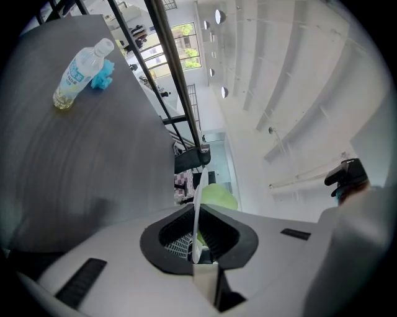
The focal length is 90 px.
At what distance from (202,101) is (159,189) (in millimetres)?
5501

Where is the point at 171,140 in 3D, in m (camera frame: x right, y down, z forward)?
(-0.264, -0.179, 0.910)

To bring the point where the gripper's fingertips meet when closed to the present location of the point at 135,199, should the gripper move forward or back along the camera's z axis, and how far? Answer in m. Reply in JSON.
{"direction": "forward", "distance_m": 0.229}

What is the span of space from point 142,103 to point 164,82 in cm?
584.7

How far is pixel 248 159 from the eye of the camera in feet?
11.665

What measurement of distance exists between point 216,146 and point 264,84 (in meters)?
3.358

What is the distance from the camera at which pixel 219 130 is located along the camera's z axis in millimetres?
4535

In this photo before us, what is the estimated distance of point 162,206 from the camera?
1.812ft

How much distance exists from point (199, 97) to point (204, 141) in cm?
276.8

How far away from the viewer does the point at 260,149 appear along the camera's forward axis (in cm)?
335.8

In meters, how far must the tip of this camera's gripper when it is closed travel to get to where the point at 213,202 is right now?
0.016

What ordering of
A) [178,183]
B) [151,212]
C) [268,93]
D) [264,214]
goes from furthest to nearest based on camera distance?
[264,214], [268,93], [178,183], [151,212]

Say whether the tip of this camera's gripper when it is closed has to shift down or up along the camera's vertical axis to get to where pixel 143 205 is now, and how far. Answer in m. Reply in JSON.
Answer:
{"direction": "down", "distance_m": 0.172}

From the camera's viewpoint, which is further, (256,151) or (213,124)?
(213,124)

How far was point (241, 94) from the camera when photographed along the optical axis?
12.019 ft

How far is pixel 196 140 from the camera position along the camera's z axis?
113.4cm

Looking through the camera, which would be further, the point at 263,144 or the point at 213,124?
the point at 213,124

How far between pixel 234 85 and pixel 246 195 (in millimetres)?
5054

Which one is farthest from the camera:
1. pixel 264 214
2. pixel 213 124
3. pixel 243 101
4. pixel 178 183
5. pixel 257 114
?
pixel 213 124

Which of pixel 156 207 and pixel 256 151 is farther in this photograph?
pixel 256 151

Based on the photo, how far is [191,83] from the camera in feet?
15.989

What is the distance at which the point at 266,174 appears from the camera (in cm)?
309.2

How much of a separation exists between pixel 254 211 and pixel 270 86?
4.438 m

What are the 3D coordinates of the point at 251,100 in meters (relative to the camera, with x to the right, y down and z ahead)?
(2.302, -2.471, 3.325)

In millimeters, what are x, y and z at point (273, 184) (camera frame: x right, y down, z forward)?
(2575, 901, 2631)

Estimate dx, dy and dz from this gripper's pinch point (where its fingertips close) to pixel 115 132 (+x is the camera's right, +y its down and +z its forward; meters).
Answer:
(-0.318, -0.149, 0.171)

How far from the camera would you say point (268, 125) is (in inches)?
108.56
